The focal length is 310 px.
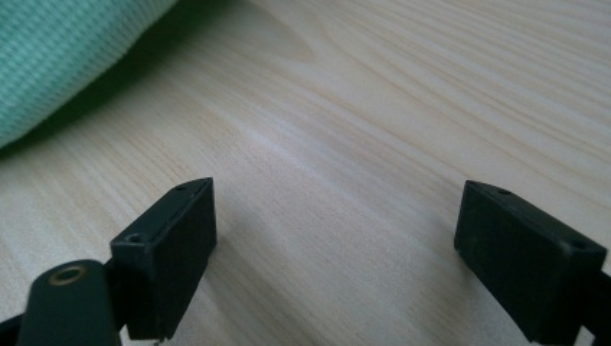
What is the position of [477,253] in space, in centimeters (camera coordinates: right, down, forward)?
(4.6, 2.1, 8.2)

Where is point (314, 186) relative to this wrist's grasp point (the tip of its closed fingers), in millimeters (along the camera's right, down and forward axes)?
(-5, -4, 0)

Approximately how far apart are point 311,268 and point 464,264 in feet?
0.159

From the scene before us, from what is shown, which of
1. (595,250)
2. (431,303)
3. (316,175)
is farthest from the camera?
(316,175)

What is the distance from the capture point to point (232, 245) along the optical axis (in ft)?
0.336

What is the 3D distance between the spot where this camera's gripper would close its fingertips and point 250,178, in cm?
3.0

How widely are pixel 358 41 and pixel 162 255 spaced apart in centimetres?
13.1

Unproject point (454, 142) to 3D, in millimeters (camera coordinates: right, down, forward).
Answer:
(58, -12, 121)

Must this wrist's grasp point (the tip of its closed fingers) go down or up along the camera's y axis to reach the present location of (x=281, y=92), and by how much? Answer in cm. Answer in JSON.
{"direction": "up", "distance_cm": 4.3}

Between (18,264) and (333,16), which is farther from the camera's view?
(333,16)

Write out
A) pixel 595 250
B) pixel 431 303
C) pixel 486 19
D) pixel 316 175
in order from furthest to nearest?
pixel 486 19 → pixel 316 175 → pixel 431 303 → pixel 595 250

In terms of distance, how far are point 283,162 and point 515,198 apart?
7.3 centimetres

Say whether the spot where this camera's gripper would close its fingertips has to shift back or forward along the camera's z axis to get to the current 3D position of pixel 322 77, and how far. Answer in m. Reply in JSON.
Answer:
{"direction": "forward", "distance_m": 0.026}

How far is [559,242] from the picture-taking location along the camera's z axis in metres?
0.060

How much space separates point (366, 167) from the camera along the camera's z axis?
116 millimetres

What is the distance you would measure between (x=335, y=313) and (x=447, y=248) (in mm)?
42

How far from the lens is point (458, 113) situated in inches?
5.03

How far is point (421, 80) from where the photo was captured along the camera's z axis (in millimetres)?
137

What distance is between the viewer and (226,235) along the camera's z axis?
104mm

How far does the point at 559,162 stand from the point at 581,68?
0.055 m

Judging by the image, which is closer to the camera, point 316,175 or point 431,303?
point 431,303

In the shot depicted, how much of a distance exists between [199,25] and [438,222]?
14.3 cm

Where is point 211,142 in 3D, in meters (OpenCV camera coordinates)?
(-0.036, -0.012, 0.122)

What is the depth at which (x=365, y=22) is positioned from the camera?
156mm

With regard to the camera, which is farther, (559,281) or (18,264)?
(18,264)

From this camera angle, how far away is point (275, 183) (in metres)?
0.113

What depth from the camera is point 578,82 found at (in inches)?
5.28
